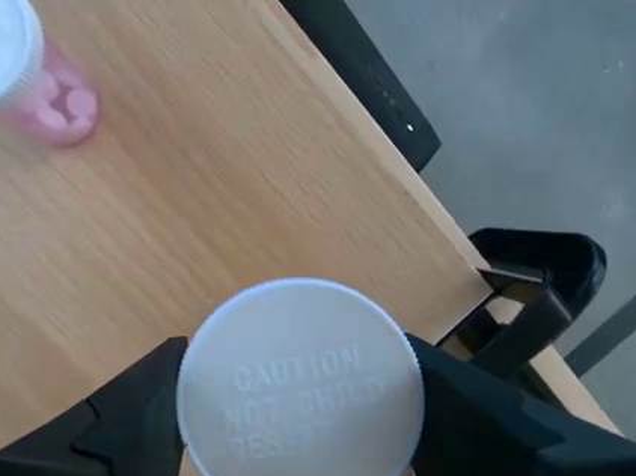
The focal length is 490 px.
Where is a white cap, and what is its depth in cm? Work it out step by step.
Position in the image: (300, 395)
Endpoints: (177, 401), (424, 401)
Size in pixels = 424 - 177 = 247 px
Physical size: about 4.5 cm
Depth = focal length * physical size / size in pixels = 490 * 4.5 / 247 = 8.9 cm
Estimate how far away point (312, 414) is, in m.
0.088
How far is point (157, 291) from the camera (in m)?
0.154
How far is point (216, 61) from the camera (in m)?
0.148
